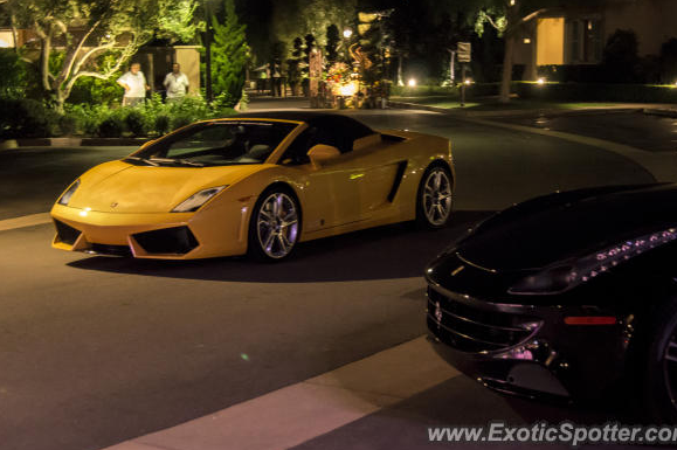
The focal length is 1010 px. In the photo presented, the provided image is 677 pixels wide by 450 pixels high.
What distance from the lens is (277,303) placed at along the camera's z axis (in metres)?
7.67

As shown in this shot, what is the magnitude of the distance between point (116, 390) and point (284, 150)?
4204 mm

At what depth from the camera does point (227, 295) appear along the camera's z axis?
7954 millimetres

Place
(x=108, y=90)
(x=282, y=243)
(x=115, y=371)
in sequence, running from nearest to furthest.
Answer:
(x=115, y=371)
(x=282, y=243)
(x=108, y=90)

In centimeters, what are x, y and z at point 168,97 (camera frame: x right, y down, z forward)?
(-451, -339, 2678)

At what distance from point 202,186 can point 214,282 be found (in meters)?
0.89

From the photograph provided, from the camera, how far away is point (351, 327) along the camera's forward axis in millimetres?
6932

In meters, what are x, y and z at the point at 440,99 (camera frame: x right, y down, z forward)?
(4.95, -6.09, 49.04)

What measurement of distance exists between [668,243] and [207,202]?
15.3 feet

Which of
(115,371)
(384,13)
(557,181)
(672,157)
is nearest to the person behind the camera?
(115,371)

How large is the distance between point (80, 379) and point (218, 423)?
3.93 ft

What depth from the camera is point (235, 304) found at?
764 centimetres

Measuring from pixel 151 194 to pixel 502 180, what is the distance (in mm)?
7822

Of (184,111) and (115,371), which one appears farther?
(184,111)

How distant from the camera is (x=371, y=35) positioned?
6229 centimetres

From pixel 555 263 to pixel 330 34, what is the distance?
55.0 meters

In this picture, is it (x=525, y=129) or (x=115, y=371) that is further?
(x=525, y=129)

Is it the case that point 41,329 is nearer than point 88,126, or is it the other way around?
point 41,329

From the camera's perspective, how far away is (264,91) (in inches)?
2951

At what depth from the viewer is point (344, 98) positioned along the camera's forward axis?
42.3 metres

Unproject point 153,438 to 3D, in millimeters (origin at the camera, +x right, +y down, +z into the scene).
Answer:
(-893, 1035, 4880)

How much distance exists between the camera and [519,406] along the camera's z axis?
529 centimetres

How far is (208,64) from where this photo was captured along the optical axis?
2483 centimetres
